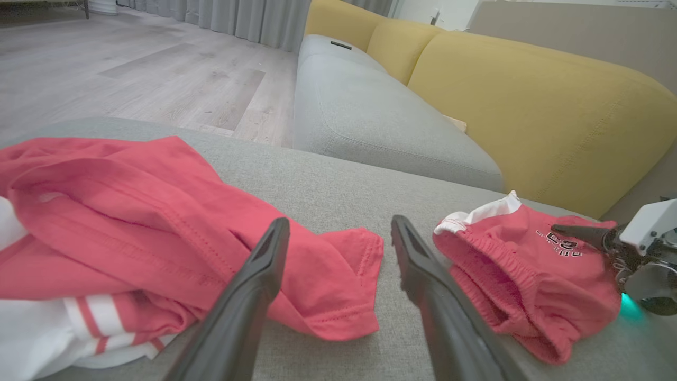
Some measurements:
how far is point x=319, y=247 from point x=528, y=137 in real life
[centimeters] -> 82.7 cm.
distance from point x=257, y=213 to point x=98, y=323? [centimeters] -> 10.0 cm.
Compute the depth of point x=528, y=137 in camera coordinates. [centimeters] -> 73.1 cm.
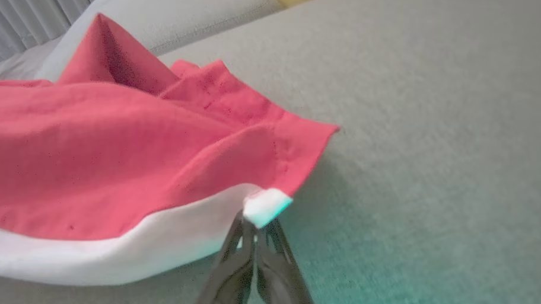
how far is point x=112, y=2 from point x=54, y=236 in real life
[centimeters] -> 92.0 cm.
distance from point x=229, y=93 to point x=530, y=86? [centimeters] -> 16.0 cm.
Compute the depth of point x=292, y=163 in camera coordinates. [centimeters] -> 12.7 cm.
